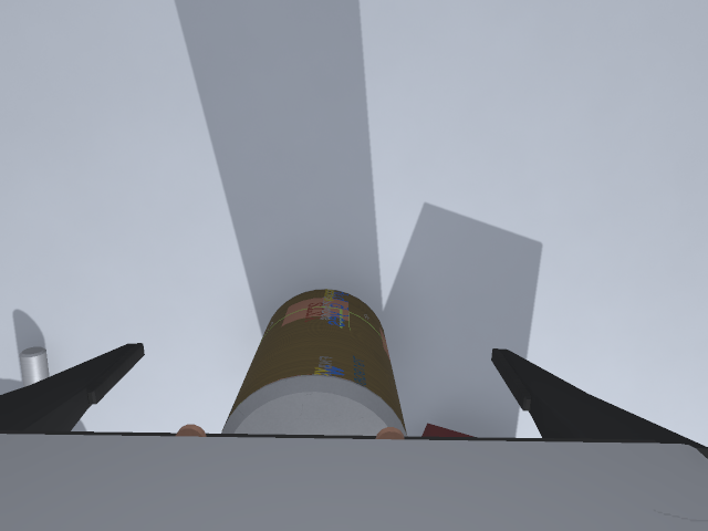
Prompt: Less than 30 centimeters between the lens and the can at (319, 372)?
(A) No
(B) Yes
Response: (B)

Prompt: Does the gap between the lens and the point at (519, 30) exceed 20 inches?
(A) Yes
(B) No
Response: (B)

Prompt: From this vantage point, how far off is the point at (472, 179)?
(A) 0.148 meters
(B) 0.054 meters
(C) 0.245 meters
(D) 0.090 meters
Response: (C)

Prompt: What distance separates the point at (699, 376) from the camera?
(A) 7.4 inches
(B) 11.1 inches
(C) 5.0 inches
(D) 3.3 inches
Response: (B)

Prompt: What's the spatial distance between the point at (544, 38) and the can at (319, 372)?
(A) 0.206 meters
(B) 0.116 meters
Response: (A)

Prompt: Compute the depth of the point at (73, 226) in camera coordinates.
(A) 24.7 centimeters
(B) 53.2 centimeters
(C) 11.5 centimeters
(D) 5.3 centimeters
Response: (A)

